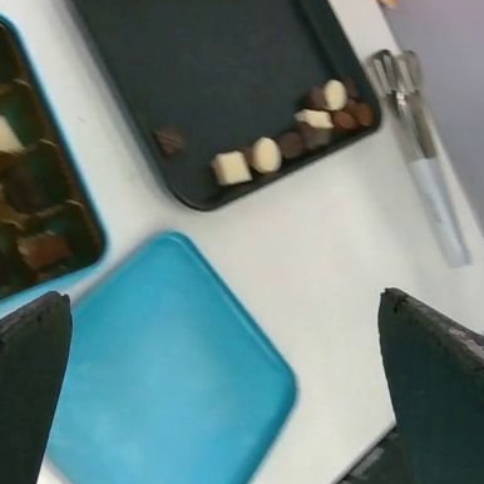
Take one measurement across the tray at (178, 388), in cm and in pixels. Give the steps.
Actual span ≈ 18.8 cm
Opposite edges: (69, 479), (254, 322)
Apparent span = √((254 - 69)² + (479 - 322)²) = 243 px
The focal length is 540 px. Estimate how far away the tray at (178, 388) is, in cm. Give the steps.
Distance from the camera = focal length · actual span / apparent span = 540 · 18.8 / 243 = 41.8 cm
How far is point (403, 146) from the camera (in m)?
0.696
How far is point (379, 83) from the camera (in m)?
0.690
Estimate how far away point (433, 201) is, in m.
0.691
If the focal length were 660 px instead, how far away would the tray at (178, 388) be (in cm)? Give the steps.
Distance from the camera = focal length · actual span / apparent span = 660 · 18.8 / 243 = 51.1 cm
